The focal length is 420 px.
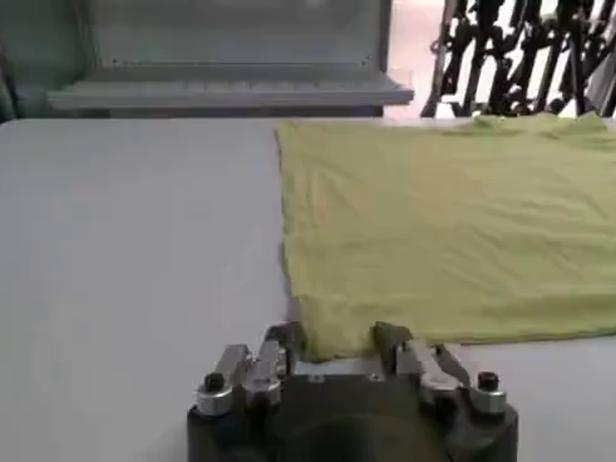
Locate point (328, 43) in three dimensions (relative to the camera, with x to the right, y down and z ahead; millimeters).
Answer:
(65, -606, 1341)

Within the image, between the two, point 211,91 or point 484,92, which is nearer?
point 211,91

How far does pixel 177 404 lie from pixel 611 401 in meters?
0.207

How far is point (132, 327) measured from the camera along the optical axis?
9.13 inches

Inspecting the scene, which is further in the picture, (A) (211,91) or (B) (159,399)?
(A) (211,91)

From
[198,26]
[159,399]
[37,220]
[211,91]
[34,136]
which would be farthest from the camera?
[198,26]

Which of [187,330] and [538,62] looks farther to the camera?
[538,62]

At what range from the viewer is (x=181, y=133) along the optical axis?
21.27 inches

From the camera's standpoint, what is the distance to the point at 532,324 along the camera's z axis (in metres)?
0.240

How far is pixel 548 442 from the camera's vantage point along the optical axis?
0.575 feet

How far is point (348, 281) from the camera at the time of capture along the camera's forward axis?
0.892 ft

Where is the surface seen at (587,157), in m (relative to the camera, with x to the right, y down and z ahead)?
(0.340, -0.089, 0.495)

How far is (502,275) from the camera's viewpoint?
11.11 inches

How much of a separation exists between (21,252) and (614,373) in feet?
1.237

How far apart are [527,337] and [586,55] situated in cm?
160.2

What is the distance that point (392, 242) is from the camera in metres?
0.317

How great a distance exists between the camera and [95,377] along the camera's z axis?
0.662 feet

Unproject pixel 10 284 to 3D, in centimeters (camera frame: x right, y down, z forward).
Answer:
(-18.9, 3.4, 26.3)

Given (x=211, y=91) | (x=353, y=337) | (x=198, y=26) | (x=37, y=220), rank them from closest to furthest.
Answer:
(x=353, y=337) < (x=37, y=220) < (x=211, y=91) < (x=198, y=26)

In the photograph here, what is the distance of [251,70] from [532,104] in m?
0.891

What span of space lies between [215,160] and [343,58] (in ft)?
3.482

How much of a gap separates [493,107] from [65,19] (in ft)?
3.959

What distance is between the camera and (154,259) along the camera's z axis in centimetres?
29.2
